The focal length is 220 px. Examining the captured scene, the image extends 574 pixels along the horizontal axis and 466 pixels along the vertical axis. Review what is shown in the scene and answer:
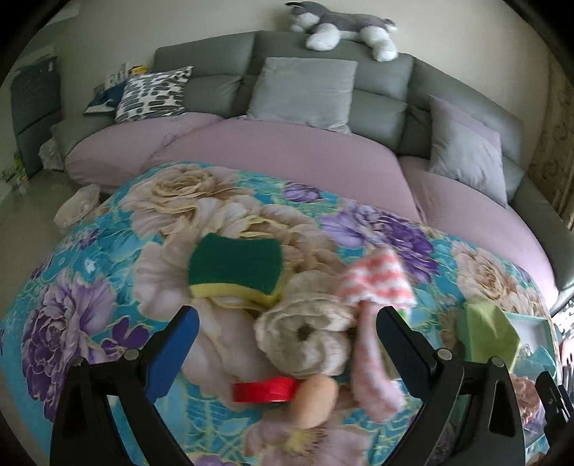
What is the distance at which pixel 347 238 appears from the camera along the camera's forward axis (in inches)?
12.52

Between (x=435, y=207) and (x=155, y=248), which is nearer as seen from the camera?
(x=155, y=248)

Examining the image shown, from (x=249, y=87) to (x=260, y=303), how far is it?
105.0cm

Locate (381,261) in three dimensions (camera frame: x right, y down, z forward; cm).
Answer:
(9.5, 1.4, 20.6)

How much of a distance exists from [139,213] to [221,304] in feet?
0.716

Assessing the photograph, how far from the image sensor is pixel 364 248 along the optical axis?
1.002 feet

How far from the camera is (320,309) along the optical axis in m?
0.182

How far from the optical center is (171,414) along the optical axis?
134mm

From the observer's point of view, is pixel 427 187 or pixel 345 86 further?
pixel 345 86

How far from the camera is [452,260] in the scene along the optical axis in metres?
0.309

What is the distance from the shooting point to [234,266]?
0.218 metres

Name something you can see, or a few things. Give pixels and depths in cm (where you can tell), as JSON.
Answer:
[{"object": "flowered bench", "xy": [90, 287]}, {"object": "beige furry roll", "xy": [305, 337], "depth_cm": 18.2}, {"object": "red tape ring", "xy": [266, 391]}]

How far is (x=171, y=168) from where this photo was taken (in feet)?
1.367

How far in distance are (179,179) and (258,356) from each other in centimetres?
35.1

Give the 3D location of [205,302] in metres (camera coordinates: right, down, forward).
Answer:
(-0.086, 0.059, 0.219)

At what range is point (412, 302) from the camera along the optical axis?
0.677 ft

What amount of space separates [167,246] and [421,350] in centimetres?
28.8

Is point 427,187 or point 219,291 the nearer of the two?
point 219,291
